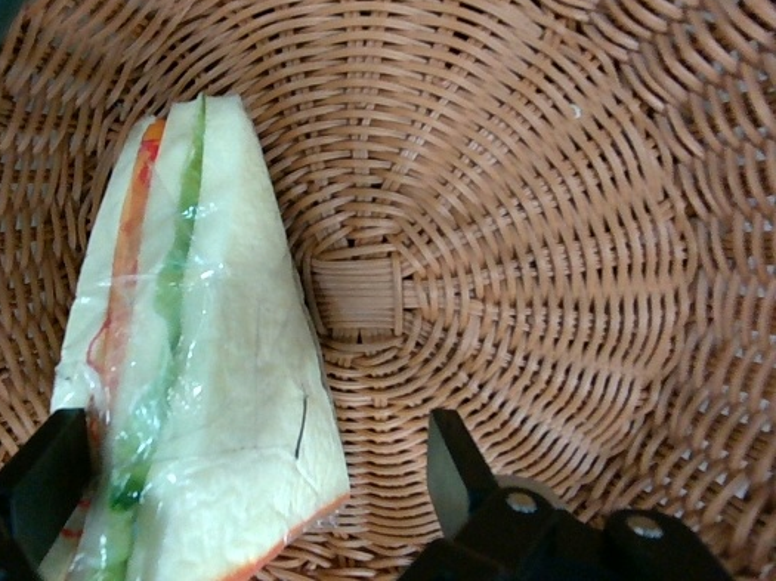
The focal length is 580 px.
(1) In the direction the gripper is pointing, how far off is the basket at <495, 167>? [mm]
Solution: I'd say 37 millimeters.
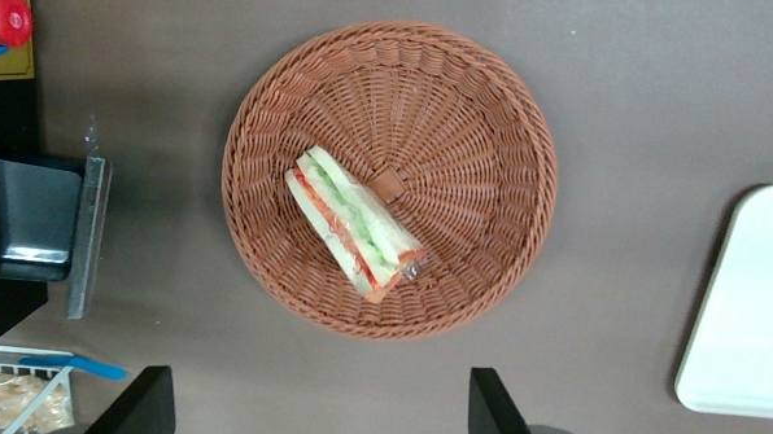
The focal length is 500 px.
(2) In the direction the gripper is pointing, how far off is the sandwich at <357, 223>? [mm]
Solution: I'd say 257 millimeters.
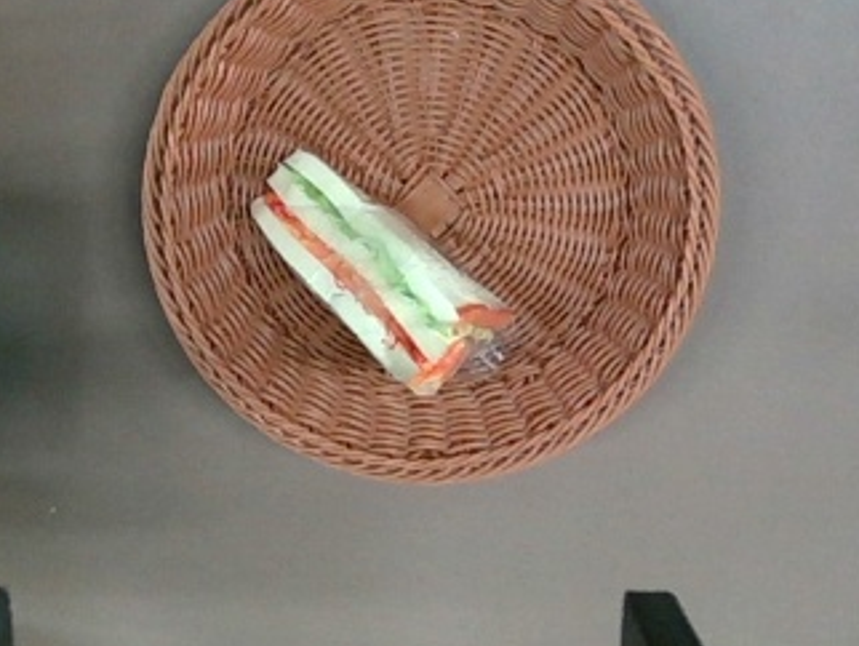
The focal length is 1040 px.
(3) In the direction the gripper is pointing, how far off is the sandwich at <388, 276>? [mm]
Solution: I'd say 336 millimeters.
